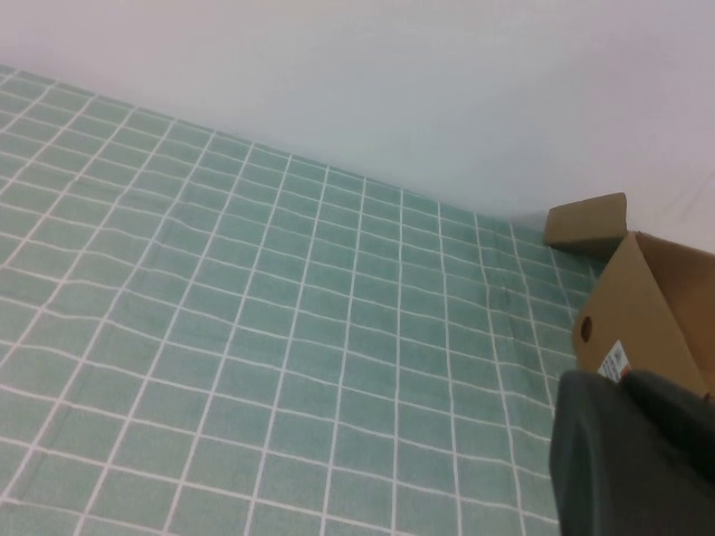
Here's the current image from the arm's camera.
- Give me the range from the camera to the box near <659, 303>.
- About 532mm
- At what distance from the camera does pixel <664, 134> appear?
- About 758mm
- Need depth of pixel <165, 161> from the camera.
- About 747mm
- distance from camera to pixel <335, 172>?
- About 829mm
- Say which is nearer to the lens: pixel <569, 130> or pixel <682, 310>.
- Pixel <682, 310>
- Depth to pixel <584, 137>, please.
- About 770mm
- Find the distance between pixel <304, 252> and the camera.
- About 673mm
